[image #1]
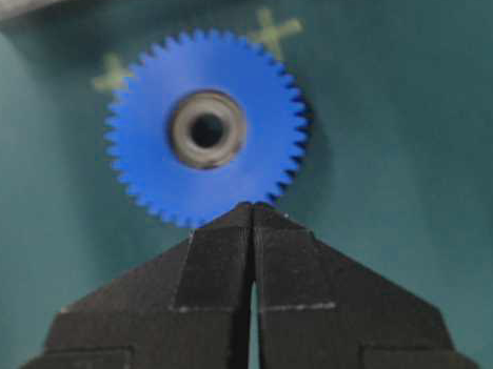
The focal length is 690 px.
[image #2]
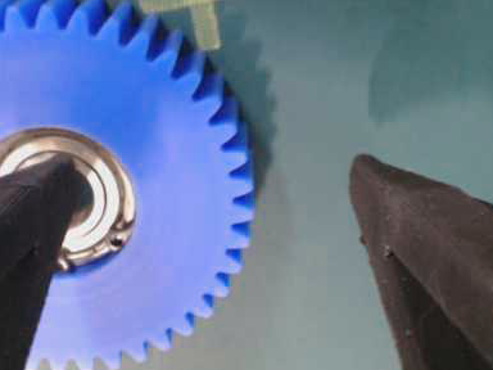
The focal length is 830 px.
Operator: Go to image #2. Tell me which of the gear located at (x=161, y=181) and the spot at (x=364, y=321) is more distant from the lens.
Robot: the spot at (x=364, y=321)
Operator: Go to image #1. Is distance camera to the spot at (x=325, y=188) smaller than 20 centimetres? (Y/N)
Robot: N
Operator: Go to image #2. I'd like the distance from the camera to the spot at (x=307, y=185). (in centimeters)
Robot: approximately 19.5 centimetres
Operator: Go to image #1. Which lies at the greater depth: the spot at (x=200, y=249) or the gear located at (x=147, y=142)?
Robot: the gear located at (x=147, y=142)
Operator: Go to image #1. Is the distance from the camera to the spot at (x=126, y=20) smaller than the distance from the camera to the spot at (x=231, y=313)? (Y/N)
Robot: N
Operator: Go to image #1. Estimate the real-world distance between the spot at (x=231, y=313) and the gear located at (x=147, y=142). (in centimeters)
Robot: approximately 20.2 centimetres
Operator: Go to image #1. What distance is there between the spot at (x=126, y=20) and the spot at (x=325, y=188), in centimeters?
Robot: approximately 11.8 centimetres
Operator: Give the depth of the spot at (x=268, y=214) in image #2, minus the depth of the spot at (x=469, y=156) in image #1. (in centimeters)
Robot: -9.5 centimetres
